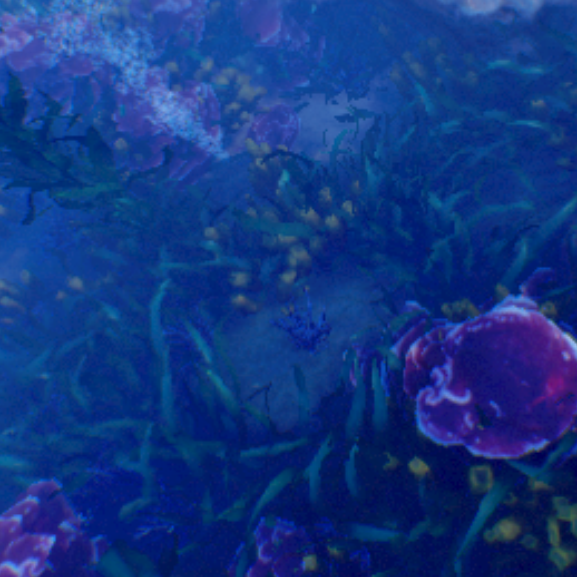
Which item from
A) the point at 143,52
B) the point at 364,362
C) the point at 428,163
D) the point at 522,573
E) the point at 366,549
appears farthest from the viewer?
the point at 143,52

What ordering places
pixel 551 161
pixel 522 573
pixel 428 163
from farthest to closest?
pixel 428 163 > pixel 551 161 > pixel 522 573

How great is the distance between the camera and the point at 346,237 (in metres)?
7.24

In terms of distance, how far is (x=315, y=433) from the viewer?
6.15 m

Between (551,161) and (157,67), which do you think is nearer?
(551,161)

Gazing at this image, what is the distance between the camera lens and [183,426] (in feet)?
21.9

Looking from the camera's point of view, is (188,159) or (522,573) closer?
(522,573)

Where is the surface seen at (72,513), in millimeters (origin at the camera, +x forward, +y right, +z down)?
(6413, -1720, 1733)

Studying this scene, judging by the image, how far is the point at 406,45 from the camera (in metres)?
8.78

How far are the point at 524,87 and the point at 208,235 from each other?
3.64m

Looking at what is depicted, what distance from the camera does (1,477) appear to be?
733cm

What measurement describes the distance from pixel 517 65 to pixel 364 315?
3206mm

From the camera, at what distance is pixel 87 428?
6.79 m

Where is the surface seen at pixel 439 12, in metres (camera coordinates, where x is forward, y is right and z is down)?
(7.22, 1.65, -3.00)

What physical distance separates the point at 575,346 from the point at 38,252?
6.27 metres

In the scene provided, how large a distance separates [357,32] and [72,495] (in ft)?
19.9

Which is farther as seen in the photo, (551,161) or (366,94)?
(366,94)

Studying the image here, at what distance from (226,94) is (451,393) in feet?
17.1

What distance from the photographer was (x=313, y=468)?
536 centimetres

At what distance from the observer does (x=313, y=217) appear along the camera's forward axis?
280 inches

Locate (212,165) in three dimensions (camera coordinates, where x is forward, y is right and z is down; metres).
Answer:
(8.62, -0.91, -1.53)

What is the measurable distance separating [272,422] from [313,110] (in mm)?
4250

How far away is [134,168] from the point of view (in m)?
8.14
